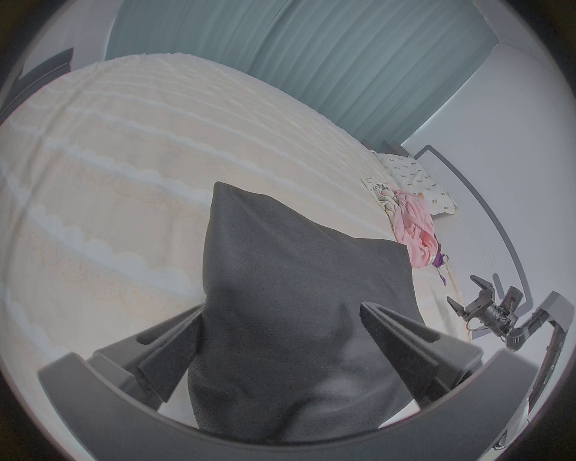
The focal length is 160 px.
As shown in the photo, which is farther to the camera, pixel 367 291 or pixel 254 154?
pixel 254 154

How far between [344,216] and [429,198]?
0.970 metres

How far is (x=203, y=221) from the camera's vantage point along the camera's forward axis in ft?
0.385

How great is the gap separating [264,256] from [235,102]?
1.258 feet

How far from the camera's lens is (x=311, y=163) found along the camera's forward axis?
0.949 feet

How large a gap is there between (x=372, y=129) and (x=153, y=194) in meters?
1.829

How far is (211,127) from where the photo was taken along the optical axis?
0.627ft

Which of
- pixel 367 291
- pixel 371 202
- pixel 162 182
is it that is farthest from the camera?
pixel 371 202

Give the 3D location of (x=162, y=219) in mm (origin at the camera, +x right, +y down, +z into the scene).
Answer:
(-95, -9, 99)

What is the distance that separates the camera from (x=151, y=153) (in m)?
0.119

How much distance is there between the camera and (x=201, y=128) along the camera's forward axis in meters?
0.179

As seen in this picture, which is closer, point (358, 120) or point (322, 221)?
point (322, 221)

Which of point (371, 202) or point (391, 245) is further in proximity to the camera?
point (371, 202)

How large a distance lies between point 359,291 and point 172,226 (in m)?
0.186

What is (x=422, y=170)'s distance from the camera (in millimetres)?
954

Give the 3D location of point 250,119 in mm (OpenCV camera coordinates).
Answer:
(-76, -228, 271)

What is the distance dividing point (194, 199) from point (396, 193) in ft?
2.140

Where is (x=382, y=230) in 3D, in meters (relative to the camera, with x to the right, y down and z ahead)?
(0.212, -0.002, 0.313)

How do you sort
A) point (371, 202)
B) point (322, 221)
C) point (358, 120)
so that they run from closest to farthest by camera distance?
point (322, 221)
point (371, 202)
point (358, 120)

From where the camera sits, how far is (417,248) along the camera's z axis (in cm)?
31.0

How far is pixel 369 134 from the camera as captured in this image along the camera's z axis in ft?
4.378

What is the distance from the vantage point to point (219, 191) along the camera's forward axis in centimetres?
13.9

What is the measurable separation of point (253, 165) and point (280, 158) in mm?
68
